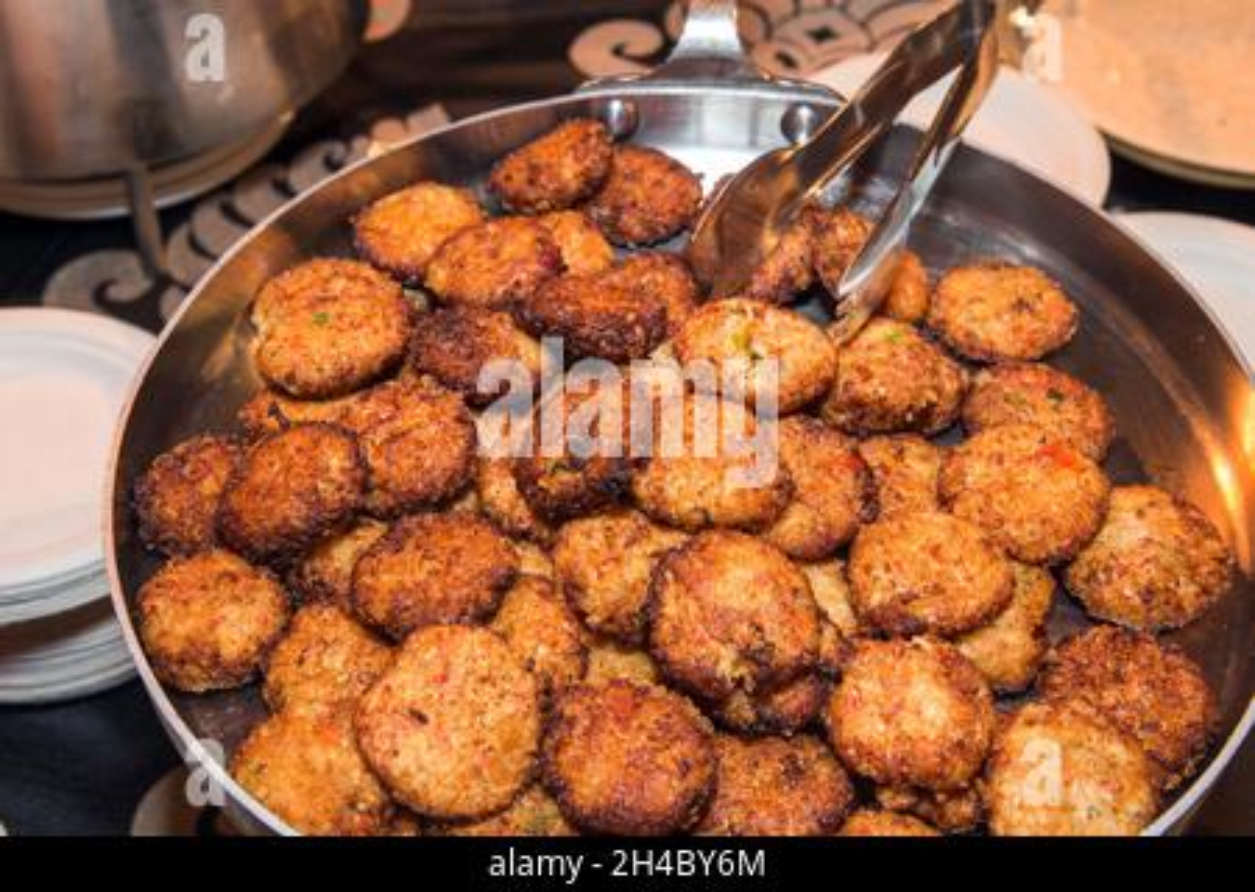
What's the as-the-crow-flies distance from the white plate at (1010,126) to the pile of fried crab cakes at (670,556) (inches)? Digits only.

12.3

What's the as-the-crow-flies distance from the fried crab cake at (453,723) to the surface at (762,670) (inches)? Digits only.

3.4

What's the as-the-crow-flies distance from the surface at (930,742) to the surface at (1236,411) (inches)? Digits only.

6.2

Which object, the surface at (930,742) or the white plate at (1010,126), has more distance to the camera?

white plate at (1010,126)

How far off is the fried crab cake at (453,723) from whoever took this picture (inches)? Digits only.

22.4

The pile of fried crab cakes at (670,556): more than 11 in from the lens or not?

yes

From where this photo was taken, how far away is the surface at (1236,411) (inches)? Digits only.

25.3

